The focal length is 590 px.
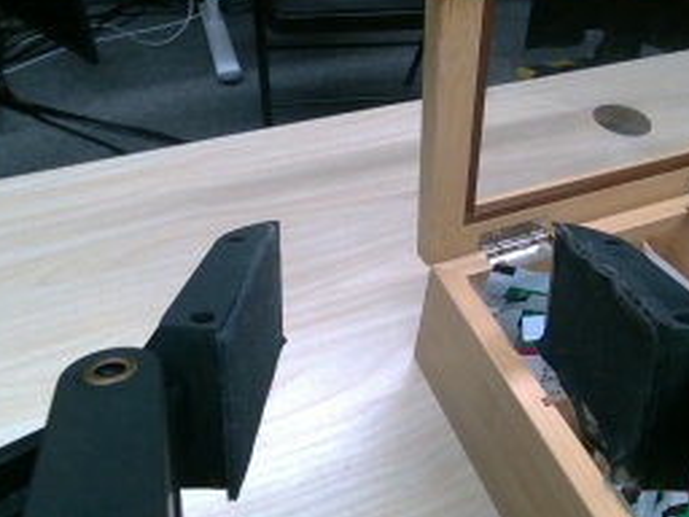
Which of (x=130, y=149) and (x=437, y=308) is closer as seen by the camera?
(x=437, y=308)

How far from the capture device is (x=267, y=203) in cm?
40.8

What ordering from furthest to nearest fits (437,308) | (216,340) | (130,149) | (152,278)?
(130,149) > (152,278) > (437,308) > (216,340)

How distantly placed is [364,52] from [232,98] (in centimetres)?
45.6

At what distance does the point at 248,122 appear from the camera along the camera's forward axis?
1576 mm

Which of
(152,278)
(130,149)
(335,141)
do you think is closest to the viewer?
(152,278)

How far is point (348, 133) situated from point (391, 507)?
0.969ft

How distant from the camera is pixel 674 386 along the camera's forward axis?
72mm

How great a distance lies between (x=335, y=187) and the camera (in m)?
0.42

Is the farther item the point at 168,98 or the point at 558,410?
the point at 168,98

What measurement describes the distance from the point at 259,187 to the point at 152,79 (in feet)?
4.82

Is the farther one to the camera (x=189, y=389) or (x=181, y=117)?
(x=181, y=117)

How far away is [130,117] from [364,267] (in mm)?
1404

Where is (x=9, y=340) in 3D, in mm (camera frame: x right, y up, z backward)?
(-182, -45, -326)

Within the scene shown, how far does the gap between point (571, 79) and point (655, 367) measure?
8.89 inches

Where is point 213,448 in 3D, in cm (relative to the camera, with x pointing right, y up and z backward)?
(-1.7, -2.5, -7.8)

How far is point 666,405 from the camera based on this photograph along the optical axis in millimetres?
72

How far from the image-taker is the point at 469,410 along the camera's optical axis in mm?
268

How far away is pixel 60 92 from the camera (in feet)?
5.44

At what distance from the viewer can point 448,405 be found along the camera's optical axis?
0.29 meters

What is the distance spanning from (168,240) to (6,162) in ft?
4.19

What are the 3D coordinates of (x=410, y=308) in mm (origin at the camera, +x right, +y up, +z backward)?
(39, -29, -347)

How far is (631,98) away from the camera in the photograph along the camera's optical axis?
0.925ft
